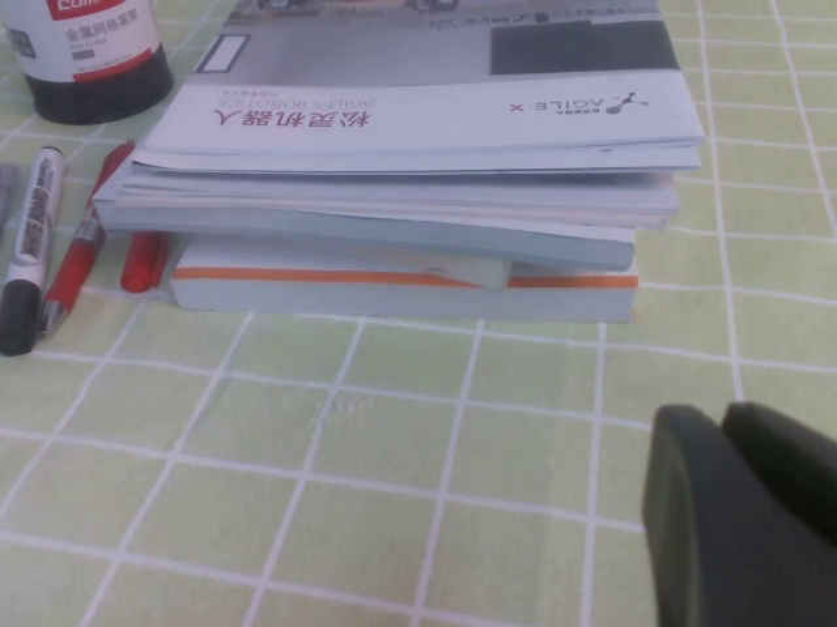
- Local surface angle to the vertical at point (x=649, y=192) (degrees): 78
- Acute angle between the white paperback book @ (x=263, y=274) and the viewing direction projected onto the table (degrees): 81
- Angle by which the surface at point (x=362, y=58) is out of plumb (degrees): 90
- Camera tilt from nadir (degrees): 48
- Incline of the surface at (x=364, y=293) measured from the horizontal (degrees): 83
